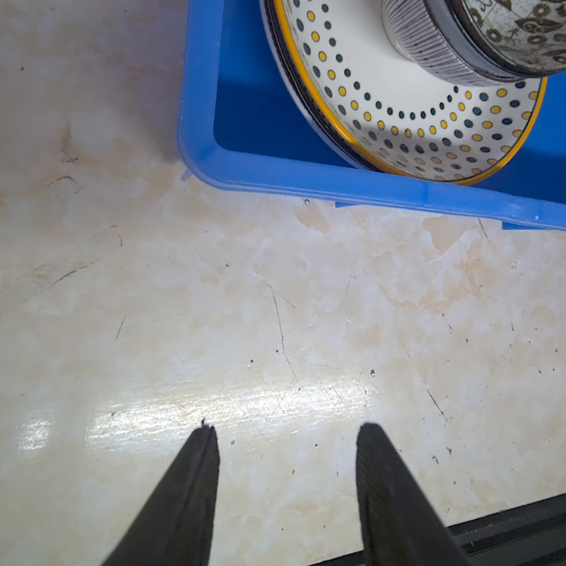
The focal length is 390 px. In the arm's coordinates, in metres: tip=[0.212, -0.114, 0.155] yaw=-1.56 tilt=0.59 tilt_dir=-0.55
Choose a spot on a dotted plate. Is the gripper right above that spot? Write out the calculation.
Dotted plate: at (421, 127)
Where the gripper would land: (193, 329)
Offset right in the picture ≈ 0.137 m
Offset up in the picture ≈ 0.118 m
Picture right, in the arm's axes = (cos(yaw), sin(yaw)) = (cos(-1.56), sin(-1.56)) = (0.011, -1.000)
Picture up, in the arm's axes = (-sin(yaw), cos(yaw)) = (1.000, 0.011)
Move = offset right × picture right + offset up × picture up = 0.137 × (0.011, -1.000) + 0.118 × (1.000, 0.011) = (0.120, -0.136) m
Target = tip + move = (0.212, -0.114) + (0.120, -0.136) = (0.332, -0.250) m
Length of the move = √(0.120² + (-0.136)²) = 0.181 m
Lined up (within 0.02 m)? 0.181 ≥ 0.02, so no
